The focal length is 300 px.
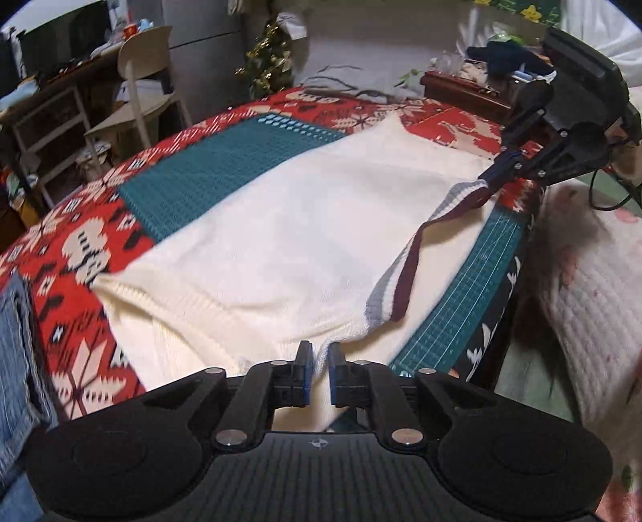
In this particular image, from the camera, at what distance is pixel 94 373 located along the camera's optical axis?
0.574ft

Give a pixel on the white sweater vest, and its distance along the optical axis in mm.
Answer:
(289, 240), 245 mm

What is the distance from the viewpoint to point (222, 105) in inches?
60.04

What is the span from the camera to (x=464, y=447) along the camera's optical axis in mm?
52

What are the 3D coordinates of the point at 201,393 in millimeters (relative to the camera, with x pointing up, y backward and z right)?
(-33, -77, -35)

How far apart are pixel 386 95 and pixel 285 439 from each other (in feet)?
1.975

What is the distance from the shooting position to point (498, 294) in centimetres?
21.9

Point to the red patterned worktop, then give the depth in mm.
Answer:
(68, 240), 279 mm

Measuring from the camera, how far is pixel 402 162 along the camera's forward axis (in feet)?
1.076

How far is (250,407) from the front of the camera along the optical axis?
73 mm

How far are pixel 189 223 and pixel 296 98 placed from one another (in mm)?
415

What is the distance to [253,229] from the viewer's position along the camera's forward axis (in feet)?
0.833

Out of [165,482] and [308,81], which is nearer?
[165,482]

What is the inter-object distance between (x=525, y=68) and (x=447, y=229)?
86.1 centimetres

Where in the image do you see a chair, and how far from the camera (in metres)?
[146, 55], 0.696 metres

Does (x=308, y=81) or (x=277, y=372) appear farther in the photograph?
(x=308, y=81)

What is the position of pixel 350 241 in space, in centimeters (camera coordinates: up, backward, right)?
(3.2, -24.5, 2.4)

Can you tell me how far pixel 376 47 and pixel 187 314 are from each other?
56.76 inches

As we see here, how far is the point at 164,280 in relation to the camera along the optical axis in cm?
20.5

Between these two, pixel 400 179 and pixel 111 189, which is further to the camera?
pixel 111 189
